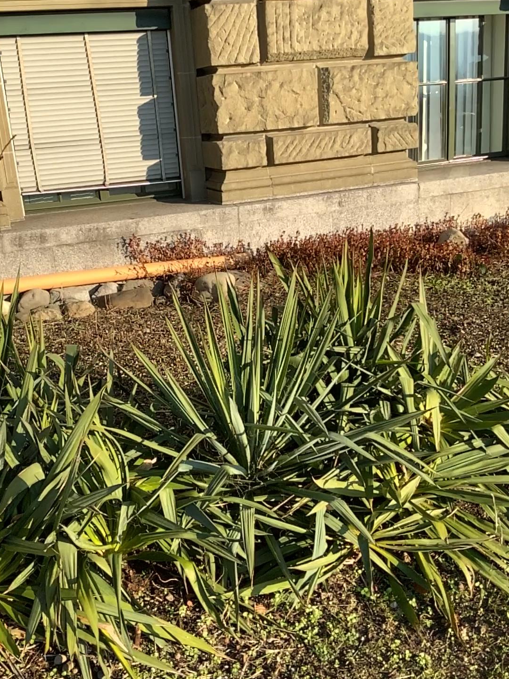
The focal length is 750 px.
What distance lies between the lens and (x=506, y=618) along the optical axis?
6.98 ft

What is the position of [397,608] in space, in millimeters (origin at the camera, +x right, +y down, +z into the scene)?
(409, 774, 2173)

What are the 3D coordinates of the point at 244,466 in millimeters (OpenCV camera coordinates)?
(-31, 408, 2398)

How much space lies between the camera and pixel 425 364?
2.62m

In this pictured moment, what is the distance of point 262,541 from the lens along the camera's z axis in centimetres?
241

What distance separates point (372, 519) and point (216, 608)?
56 cm

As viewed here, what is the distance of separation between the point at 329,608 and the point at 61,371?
1.02 meters

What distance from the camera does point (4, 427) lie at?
2225 mm

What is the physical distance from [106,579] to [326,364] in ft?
3.30

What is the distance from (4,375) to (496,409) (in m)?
1.78

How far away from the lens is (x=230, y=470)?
227 centimetres

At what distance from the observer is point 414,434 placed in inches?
97.1

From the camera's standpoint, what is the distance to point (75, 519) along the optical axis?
6.97ft

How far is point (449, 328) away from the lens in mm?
4294

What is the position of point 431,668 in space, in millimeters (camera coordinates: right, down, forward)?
(462, 856, 1968)

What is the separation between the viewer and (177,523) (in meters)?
2.20
